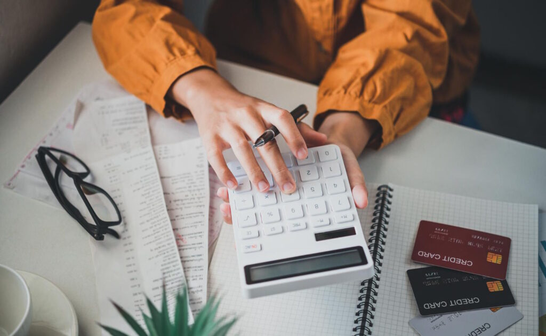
Q: The red credit card at pixel column 461, row 249 vs the black eyeglasses at pixel column 84, row 189: which is larger in real life?
[A] the red credit card
[B] the black eyeglasses
A: [B]
Q: Give an estimate of the overall length of the black credit card at pixel column 456, row 291.
[A] 9 cm
[B] 6 cm
A: [A]
Q: Calculate the distance from the red credit card at pixel column 461, row 249 to the black eyeglasses at pixel column 84, row 189.
[A] 10 cm
[B] 19 cm
[C] 37 cm
A: [C]
Q: Please give distance of the black credit card at pixel column 456, row 291 from the white calculator at pixel column 298, row 227.
[A] 29 cm
[B] 15 cm
A: [B]
Q: Guess how far the black eyeglasses at pixel column 84, row 189 is from the lens.
[A] 68 cm
[B] 115 cm
A: [A]
